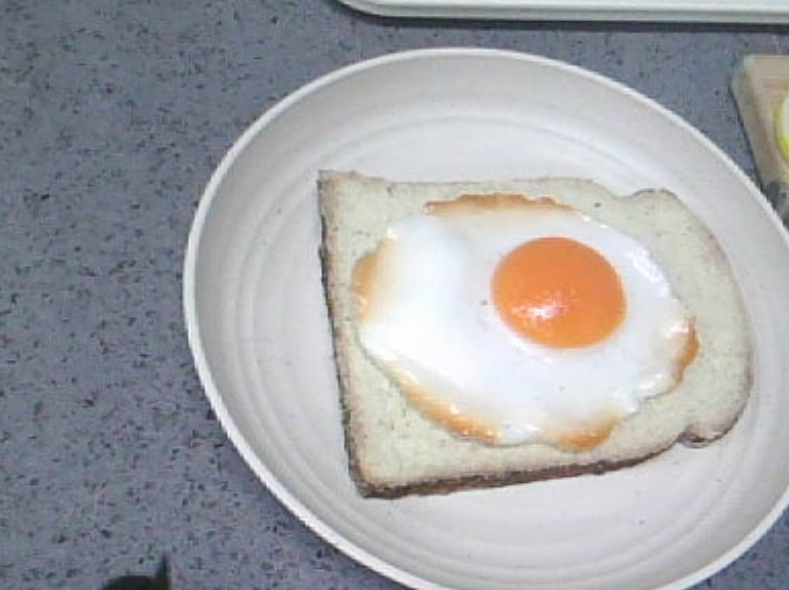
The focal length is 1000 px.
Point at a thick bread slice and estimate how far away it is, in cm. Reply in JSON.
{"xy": [398, 451], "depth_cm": 28.4}
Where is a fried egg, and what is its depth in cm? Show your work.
Location: (527, 324)
Opposite edges: (433, 204), (607, 434)
Apparent span = √((607 - 433)² + (434 - 204)²) = 288 px
Real span ≈ 9.1 cm
Depth = focal length · real span / apparent span = 1000 · 9.1 / 288 = 31.6 cm
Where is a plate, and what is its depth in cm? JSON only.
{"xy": [617, 539], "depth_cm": 29.8}
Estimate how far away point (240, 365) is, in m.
0.29
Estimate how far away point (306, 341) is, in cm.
31.0
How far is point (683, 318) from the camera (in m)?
0.32
